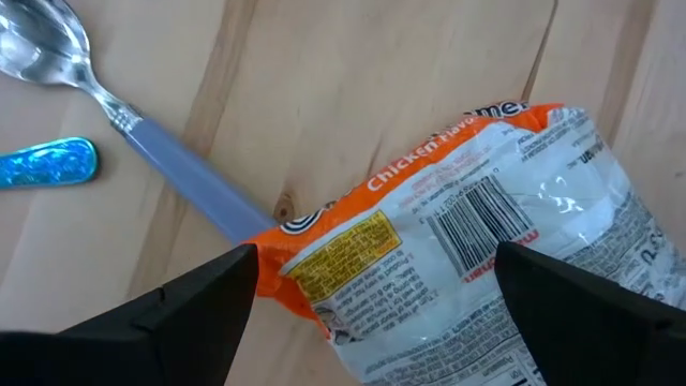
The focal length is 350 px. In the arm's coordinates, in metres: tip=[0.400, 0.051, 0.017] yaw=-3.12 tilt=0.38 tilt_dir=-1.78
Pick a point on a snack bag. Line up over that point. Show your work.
Snack bag: at (377, 266)
Spot straight below the gripper: (378, 257)
Offset right in the picture ~ -0.001 m
Offset up in the picture ~ -0.002 m
Picture right, in the arm's axes = (cos(yaw), sin(yaw)) = (cos(-3.12), sin(-3.12)) = (-1.000, -0.022)
Picture up, in the arm's axes = (-sin(yaw), cos(yaw)) = (0.022, -1.000)
Move = offset right * picture right + offset up * picture up = -0.001 * (-1.000, -0.022) + (-0.002) * (0.022, -1.000) = (0.001, 0.002) m
Goal = tip + move = (0.400, 0.051) + (0.001, 0.002) = (0.401, 0.053) m
Distance to move = sqrt(0.001**2 + 0.002**2) = 0.002 m
Lined up before the move (within 0.02 m)? 0.002 < 0.02, so yes
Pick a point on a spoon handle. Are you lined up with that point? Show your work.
Spoon handle: at (58, 162)
Spot straight below the gripper: (378, 257)
Offset right in the picture ~ -0.115 m
Offset up in the picture ~ 0.032 m
Picture right, in the arm's axes = (cos(yaw), sin(yaw)) = (cos(-3.12), sin(-3.12)) = (-1.000, -0.022)
Picture up, in the arm's axes = (-sin(yaw), cos(yaw)) = (0.022, -1.000)
Move = offset right * picture right + offset up * picture up = -0.115 * (-1.000, -0.022) + 0.032 * (0.022, -1.000) = (0.116, -0.029) m
Goal = tip + move = (0.400, 0.051) + (0.116, -0.029) = (0.516, 0.022) m
Distance to move = sqrt(0.116**2 + (-0.029)**2) = 0.120 m
Lined up (within 0.02 m)? 0.120 >= 0.02, so no
